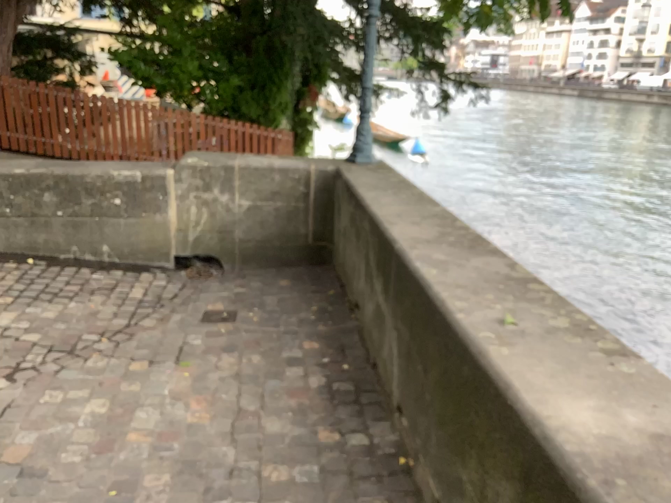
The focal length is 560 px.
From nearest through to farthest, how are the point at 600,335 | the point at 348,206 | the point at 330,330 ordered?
the point at 600,335
the point at 330,330
the point at 348,206

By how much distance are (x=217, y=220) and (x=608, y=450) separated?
350cm

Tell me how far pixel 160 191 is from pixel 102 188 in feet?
1.32

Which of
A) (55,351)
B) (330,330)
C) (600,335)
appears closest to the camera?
(600,335)

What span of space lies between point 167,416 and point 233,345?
0.71 m

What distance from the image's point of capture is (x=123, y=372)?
2.71 m

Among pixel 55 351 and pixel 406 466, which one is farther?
pixel 55 351

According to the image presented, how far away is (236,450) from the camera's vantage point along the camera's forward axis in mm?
2150

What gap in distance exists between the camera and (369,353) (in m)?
2.96

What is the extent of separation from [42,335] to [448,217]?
88.3 inches

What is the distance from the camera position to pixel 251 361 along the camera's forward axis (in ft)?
9.34

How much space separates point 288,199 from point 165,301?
122 centimetres

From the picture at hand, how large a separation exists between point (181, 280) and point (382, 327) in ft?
6.35

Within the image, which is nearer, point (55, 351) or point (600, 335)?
point (600, 335)

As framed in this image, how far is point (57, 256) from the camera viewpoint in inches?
163

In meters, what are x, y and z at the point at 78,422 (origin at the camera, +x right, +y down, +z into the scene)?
(-1.02, 0.69, 2.30)

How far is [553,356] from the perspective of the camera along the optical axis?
1.47 m

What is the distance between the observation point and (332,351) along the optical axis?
9.86ft

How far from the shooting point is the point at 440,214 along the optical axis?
9.73 ft

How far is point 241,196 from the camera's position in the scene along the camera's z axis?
13.9ft

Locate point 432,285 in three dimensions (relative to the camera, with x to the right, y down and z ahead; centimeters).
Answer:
(35, 11, 192)

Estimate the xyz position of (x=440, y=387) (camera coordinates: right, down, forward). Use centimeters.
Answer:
(34, 42, 175)

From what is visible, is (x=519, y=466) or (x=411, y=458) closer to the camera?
(x=519, y=466)
